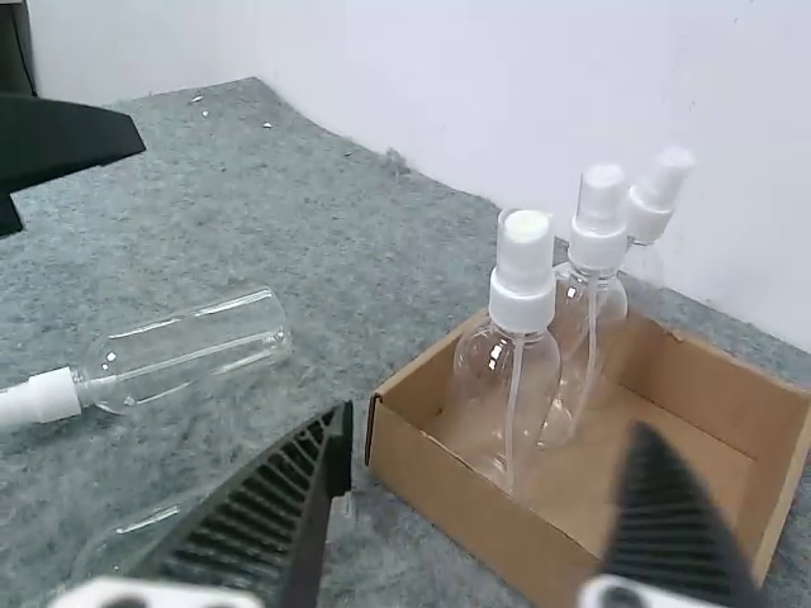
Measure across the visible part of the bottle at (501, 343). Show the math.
True span ~ 3.8 cm
Edges: (466, 332), (558, 363)
Span in pixels = sqrt((558 - 466)**2 + (363 - 332)**2) = 97 px
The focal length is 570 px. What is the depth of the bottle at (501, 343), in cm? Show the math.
Distance from the camera = focal length * true span / span in pixels = 570 * 3.8 / 97 = 22.3 cm
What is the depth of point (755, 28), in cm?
36.2
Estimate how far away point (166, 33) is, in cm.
76.4
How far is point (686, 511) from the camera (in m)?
0.09
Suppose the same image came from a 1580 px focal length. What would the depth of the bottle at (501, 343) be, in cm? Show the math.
Distance from the camera = focal length * true span / span in pixels = 1580 * 3.8 / 97 = 61.9 cm
